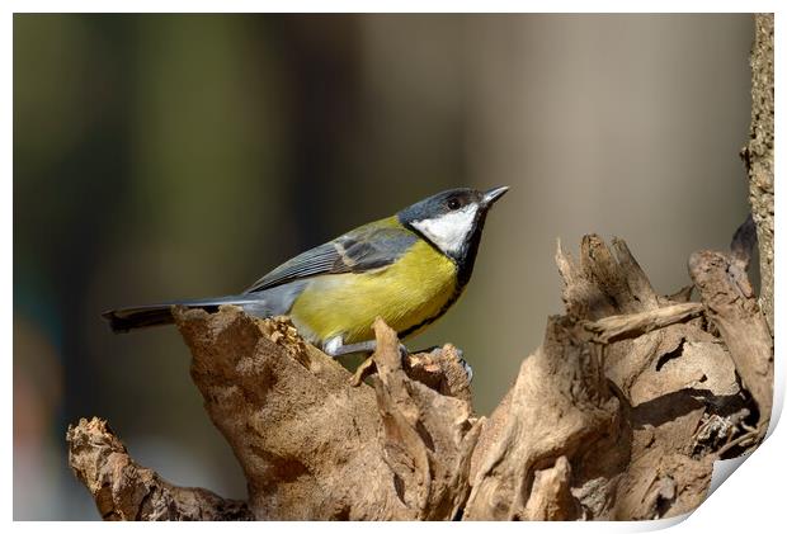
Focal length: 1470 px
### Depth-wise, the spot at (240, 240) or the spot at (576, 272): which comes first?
Closer: the spot at (576, 272)

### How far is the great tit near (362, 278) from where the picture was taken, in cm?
The depth is 47.4cm.

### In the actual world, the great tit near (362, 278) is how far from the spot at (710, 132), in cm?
About 11.8cm, straight-line.

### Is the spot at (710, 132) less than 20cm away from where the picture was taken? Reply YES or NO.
NO

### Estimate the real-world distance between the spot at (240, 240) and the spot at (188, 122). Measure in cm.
That's roughly 8.9cm.

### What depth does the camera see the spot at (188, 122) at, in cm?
About 46.2cm.

